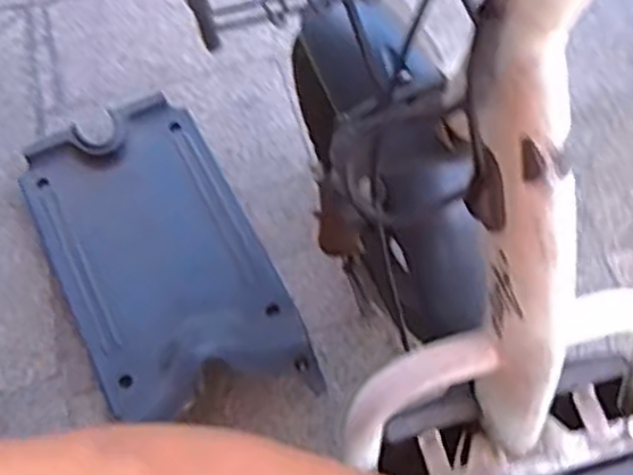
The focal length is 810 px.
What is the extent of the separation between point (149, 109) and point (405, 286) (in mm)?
420

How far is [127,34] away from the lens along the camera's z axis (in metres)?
1.08

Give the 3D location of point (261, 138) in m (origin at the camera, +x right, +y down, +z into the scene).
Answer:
(-0.069, -0.126, 1.017)

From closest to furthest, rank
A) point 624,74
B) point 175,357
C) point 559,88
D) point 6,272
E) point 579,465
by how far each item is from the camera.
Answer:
point 559,88, point 579,465, point 175,357, point 6,272, point 624,74

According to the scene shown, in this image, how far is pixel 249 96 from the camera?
103.8 centimetres

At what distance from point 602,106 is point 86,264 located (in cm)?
66.4

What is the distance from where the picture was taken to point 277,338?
0.86 metres

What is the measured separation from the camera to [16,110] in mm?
1039

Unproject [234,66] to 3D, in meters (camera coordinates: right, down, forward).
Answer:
(-0.108, -0.226, 1.064)

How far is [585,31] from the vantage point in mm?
1064

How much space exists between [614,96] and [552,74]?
0.71 m

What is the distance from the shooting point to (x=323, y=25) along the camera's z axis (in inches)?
26.73

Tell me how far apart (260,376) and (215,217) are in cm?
21.5

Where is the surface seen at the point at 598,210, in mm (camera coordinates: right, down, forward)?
(329, -31, 945)

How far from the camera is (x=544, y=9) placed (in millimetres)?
343

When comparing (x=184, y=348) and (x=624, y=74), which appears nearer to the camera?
(x=184, y=348)

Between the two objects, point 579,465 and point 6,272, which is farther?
point 6,272

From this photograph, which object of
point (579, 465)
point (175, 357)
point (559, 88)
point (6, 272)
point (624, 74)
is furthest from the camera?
point (624, 74)

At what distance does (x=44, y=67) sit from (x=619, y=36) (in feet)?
2.49

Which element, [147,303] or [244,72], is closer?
[147,303]

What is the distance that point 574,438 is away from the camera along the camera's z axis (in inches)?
23.18

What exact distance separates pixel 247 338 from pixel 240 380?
1.76 inches

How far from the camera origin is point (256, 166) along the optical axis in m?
1.00
